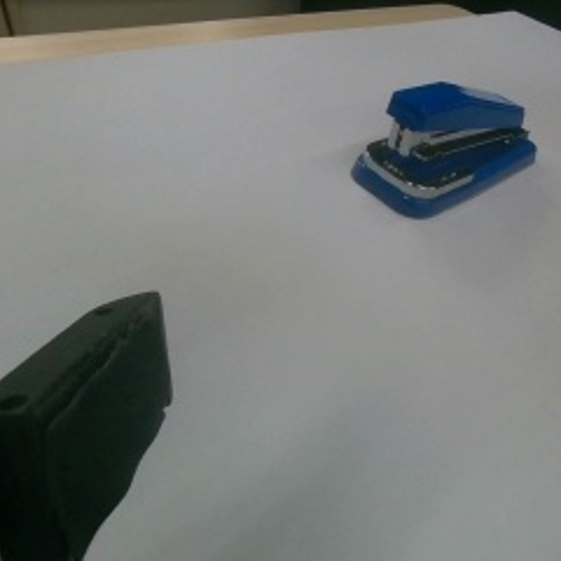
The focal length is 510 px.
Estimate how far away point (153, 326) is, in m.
0.086
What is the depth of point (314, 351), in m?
0.200
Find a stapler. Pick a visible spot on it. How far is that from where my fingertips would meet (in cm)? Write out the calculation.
Where the fingertips would meet: pixel (387, 314), depth ≈ 11.4 cm
Stapler: pixel (454, 146), depth ≈ 28.9 cm
Ahead = object depth - fingertip depth = 28.9 - 11.4 = 17.5 cm
Right of the fingertips ≈ 5.3 cm
Down from the fingertips ≈ -8.4 cm
Straight-line distance = √(ahead² + right² + down²) = √(17.5² + 5.3² + (-8.4)²) = 20.1 cm
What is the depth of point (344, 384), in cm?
19.1
